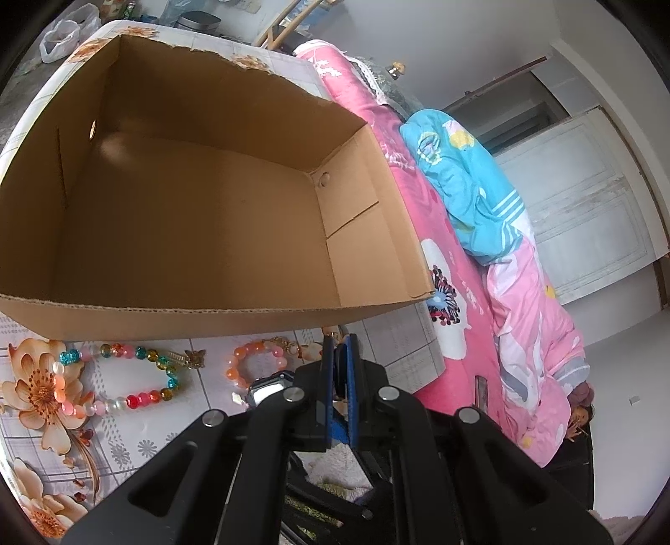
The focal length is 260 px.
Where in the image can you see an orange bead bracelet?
[253, 361]

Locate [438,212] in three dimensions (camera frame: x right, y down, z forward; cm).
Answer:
(26.4, -17.9, 60.6)

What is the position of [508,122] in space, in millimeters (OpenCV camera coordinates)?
(2231, -2050, 2260)

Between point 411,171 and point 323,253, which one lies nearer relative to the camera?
point 323,253

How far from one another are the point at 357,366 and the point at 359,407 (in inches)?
0.76

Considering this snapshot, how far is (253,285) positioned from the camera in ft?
0.751

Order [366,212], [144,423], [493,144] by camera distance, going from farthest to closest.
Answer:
[493,144]
[366,212]
[144,423]

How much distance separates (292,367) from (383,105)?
0.786m

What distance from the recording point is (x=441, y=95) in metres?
1.841

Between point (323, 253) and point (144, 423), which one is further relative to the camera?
point (323, 253)

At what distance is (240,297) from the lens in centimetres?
21.6

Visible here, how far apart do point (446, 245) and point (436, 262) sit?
0.123m

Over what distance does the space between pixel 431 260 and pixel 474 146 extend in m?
0.579

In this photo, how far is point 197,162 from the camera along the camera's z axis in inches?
8.75

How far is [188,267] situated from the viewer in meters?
0.190

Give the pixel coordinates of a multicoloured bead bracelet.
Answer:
(113,375)

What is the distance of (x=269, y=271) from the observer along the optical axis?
0.245 meters

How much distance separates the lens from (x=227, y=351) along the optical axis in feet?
0.636

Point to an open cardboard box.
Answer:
(201, 310)

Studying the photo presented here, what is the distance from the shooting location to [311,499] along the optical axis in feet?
0.316
